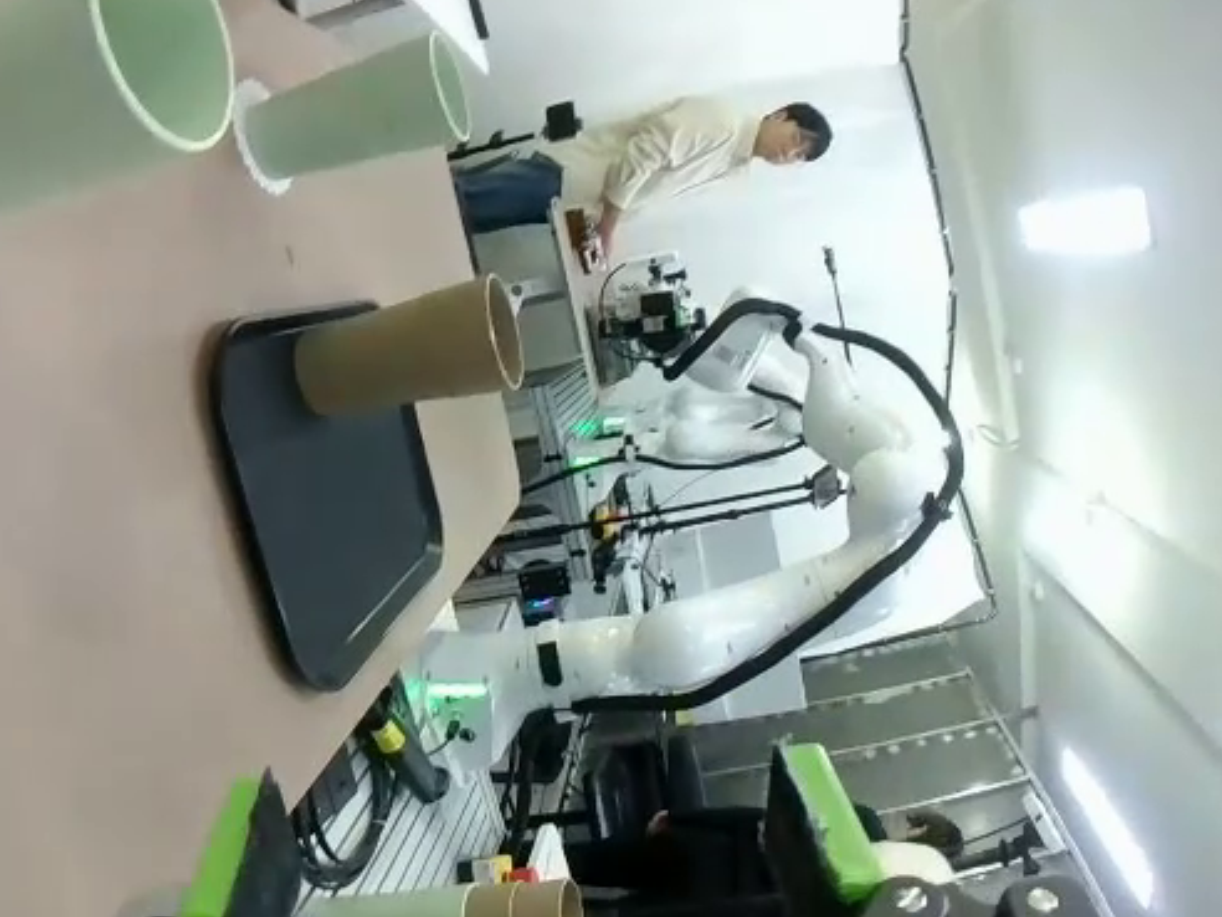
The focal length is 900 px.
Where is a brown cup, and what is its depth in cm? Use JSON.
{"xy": [453, 339], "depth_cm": 60.5}
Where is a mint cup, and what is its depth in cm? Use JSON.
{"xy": [93, 75], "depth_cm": 21.9}
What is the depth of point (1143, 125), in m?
2.41
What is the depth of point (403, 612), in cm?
81.1
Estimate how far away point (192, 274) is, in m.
0.56
